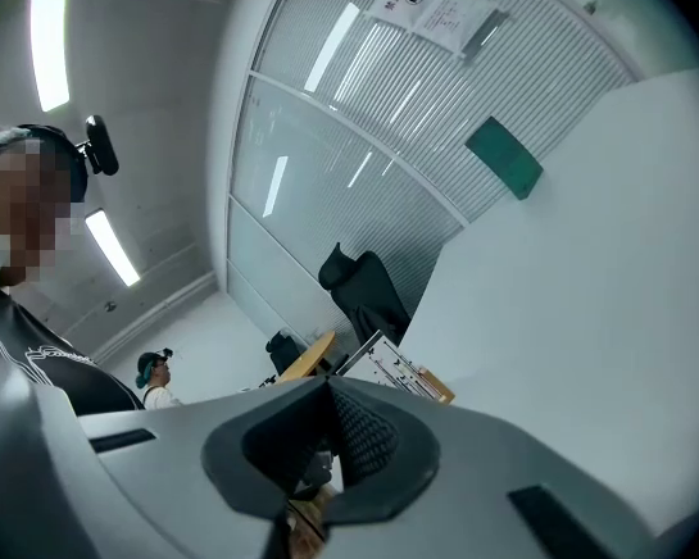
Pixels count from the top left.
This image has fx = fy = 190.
Question: So which is further, the card at pixel column 389, row 368 or pixel column 432, row 366?
A: the card at pixel column 389, row 368 B: pixel column 432, row 366
Answer: B: pixel column 432, row 366

Question: Depth to pixel column 372, row 136, please.
A: 1587 mm B: 3106 mm C: 811 mm D: 6080 mm
Answer: C: 811 mm

Question: Depth check: which is nearer the camera, pixel column 299, row 355 or pixel column 257, row 217?
A: pixel column 299, row 355 B: pixel column 257, row 217
Answer: B: pixel column 257, row 217

Question: Tell me how far into the scene pixel column 408, row 368 sits, measured from the camera.
A: 254 mm B: 433 mm
Answer: A: 254 mm

Question: Estimate how far from the lens pixel column 323, row 172 is.
A: 1905 mm B: 1058 mm C: 587 mm
Answer: B: 1058 mm

Question: What is the distance between the camera and pixel column 398, row 205?
A: 958 mm B: 1653 mm
Answer: A: 958 mm

Question: In the actual world, the card at pixel column 389, row 368 is how far from pixel column 299, row 355?
A: 4100 mm B: 1101 mm C: 2645 mm D: 1707 mm
Answer: C: 2645 mm

Question: How far from pixel column 323, row 172 is pixel column 432, row 366?
A: 394 mm B: 1117 mm C: 1882 mm D: 663 mm
Answer: B: 1117 mm

